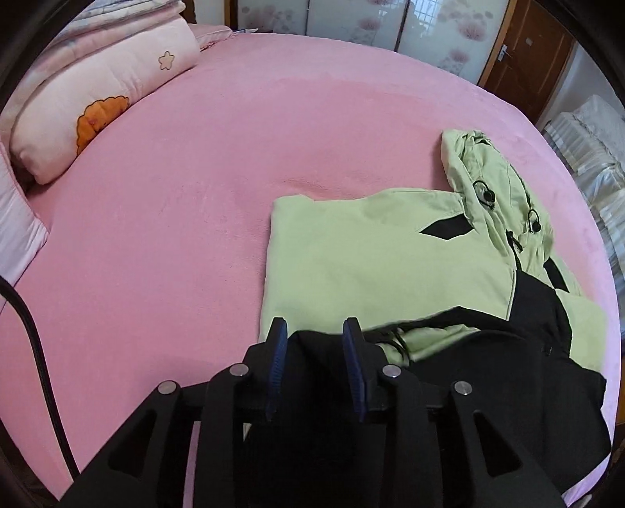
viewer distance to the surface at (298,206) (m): 0.208
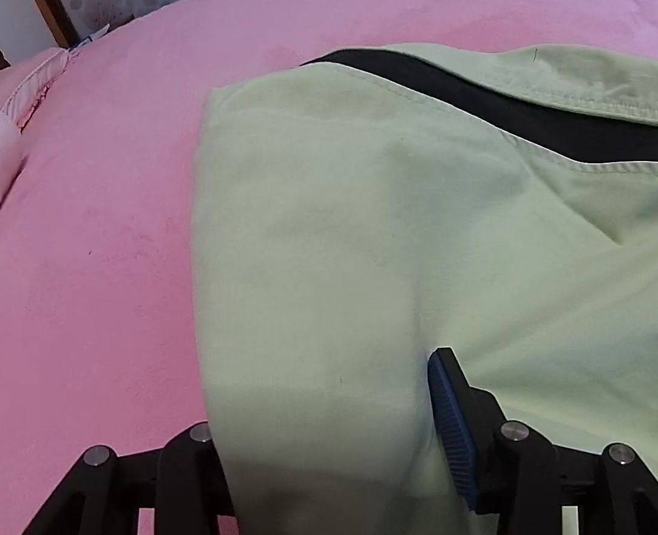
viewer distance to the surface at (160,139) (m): 0.325
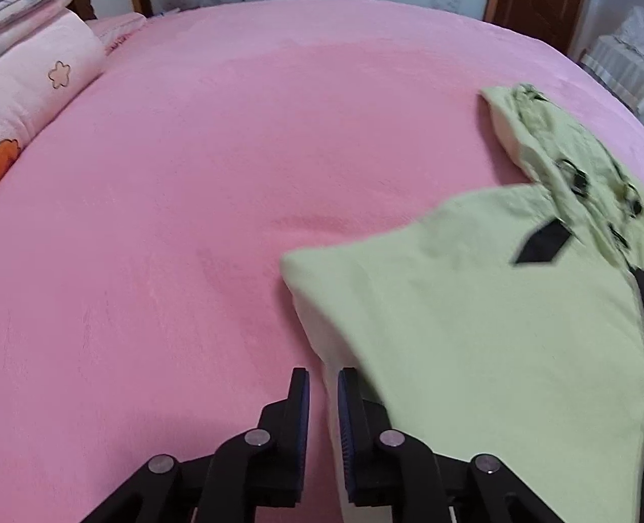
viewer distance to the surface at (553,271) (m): 0.168
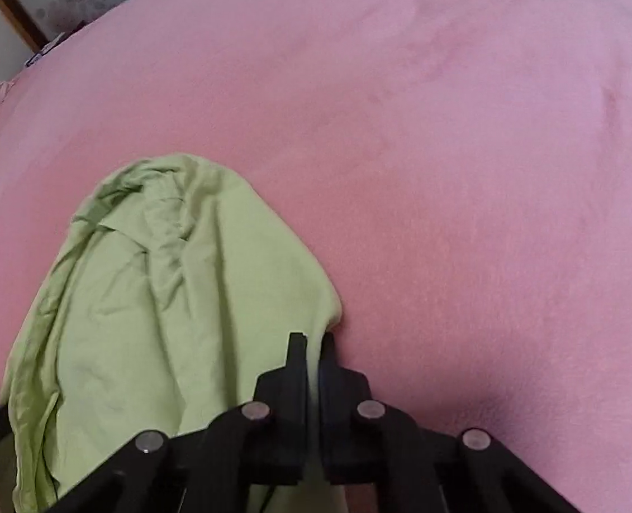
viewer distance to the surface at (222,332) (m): 0.130
